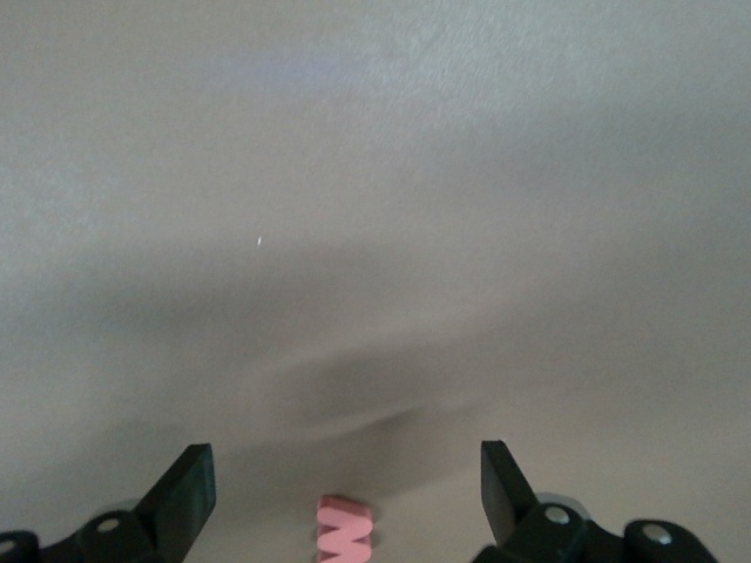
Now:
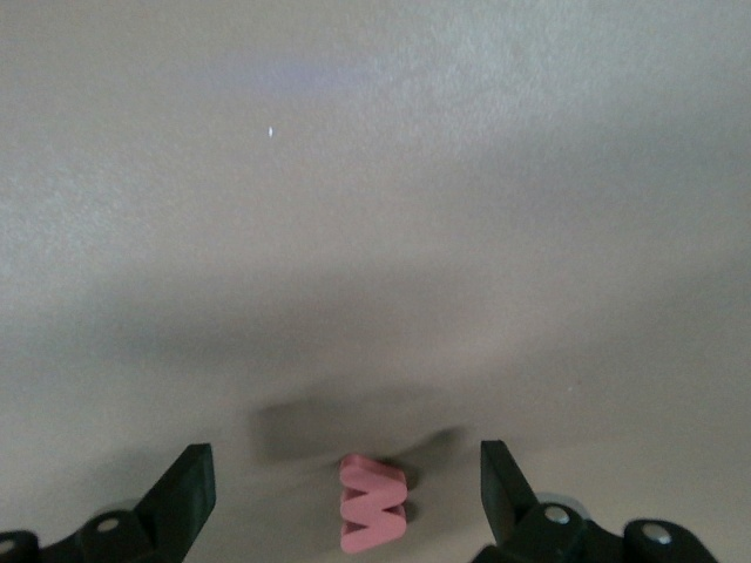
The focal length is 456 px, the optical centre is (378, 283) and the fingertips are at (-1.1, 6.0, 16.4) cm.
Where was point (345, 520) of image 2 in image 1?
[321, 550]
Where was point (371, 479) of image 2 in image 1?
[342, 516]
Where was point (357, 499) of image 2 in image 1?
[331, 533]
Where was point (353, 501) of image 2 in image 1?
[328, 535]
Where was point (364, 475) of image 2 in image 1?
[337, 513]
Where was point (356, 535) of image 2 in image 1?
[330, 561]
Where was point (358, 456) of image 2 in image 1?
[332, 498]
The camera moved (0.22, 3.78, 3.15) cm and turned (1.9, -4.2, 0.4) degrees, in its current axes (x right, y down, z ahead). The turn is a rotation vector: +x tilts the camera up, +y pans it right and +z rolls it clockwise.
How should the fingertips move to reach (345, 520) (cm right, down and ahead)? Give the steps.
In image 1: (321, 550)
Lens distortion: small
Corrected for the turn = (321, 550) rotated by (-1.9, 4.2, -0.4) degrees = (356, 569)
Parallax in y = 569 - 520 = 49 px
Pixels from centre = 569 - 283 = 286 px
Depth = (focal length * move down - pixels from centre * move ahead) / parallax = (456 * 3.78 - 286 * 3.15) / 49 = (1723.68 - 900.9) / 49 = 822.78 / 49 = 16.8 cm
Right of the camera = (x - centre x) * depth / focal length = (345 - 378) * 16.8 / 456 = -1.2 cm
Down from the camera = (y - centre y) * depth / focal length = (520 - 283) * 16.8 / 456 = 8.7 cm
Offset = (right, down, depth) - fingertips = (-1.2, 8.7, 16.8) - (-1.1, 6.0, 16.4) = (-0.1, 2.7, 0.4) cm
Between the fingers? no
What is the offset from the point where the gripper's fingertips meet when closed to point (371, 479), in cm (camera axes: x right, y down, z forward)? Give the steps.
In image 1: (342, 516)
Lens distortion: small
Corrected for the turn = (342, 516) rotated by (-1.9, 4.2, -0.4) degrees = (377, 535)
Parallax in y = 535 - 479 = 56 px
Pixels from centre = 535 - 283 = 252 px
Depth = (focal length * move down - pixels from centre * move ahead) / parallax = (456 * 3.78 - 252 * 3.15) / 56 = (1723.68 - 793.8) / 56 = 929.88 / 56 = 16.6 cm
Right of the camera = (x - centre x) * depth / focal length = (371 - 378) * 16.6 / 456 = -0.3 cm
Down from the camera = (y - centre y) * depth / focal length = (479 - 283) * 16.6 / 456 = 7.1 cm
Offset = (right, down, depth) - fingertips = (-0.3, 7.1, 16.6) - (-1.1, 6.0, 16.4) = (0.8, 1.1, 0.2) cm
Between the fingers? maybe
